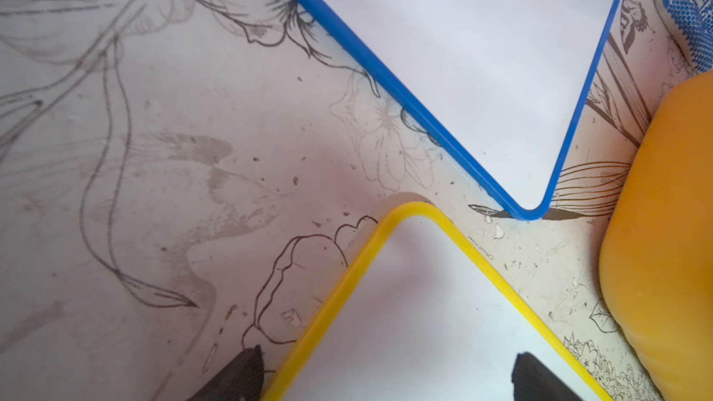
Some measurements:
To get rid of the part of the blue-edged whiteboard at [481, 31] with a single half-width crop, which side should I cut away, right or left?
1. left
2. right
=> 2
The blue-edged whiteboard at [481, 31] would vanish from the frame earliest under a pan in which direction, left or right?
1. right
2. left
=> 2
